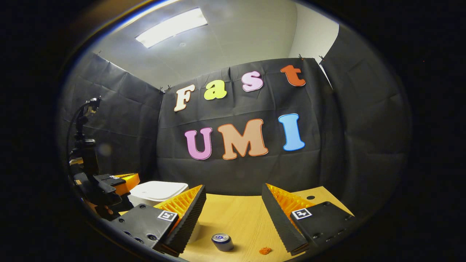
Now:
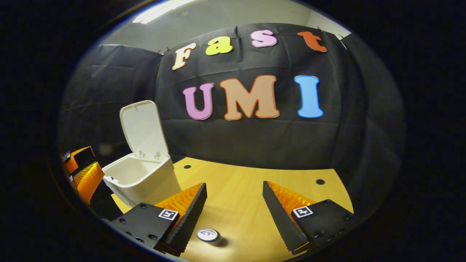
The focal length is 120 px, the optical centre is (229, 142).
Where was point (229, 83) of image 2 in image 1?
[225, 128]
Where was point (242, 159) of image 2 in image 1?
[240, 191]
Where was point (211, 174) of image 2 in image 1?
[214, 202]
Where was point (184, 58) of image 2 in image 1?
[185, 100]
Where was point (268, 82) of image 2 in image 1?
[257, 125]
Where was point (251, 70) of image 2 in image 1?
[243, 115]
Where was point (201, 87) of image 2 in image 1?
[201, 131]
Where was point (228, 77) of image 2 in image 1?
[224, 123]
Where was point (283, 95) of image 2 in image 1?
[270, 134]
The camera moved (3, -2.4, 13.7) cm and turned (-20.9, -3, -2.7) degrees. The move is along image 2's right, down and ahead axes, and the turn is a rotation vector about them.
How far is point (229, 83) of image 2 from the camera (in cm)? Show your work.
Same point in image 1: (225, 128)
Lens distortion: too large to triangulate
Depth by eye ≈ 69.0 cm
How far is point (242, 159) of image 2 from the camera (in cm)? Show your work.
Same point in image 1: (240, 191)
Lens distortion: too large to triangulate
Depth by eye ≈ 77.4 cm
